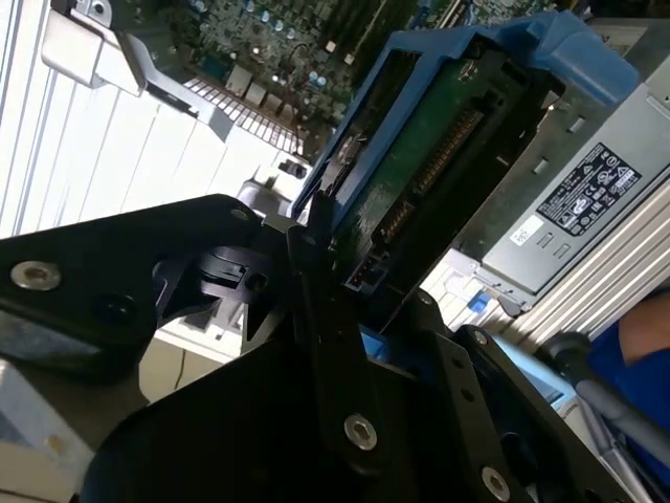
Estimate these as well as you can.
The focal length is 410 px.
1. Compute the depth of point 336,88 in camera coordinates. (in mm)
About 406 millimeters.
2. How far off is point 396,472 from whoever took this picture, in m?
Point 396,472 sits about 0.067 meters away.
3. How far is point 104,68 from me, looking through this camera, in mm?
I'd estimate 259 millimeters.
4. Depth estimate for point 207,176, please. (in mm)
Somewhere near 473 millimeters.
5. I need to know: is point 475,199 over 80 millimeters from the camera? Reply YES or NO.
YES
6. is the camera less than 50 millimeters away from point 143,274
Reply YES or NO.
NO
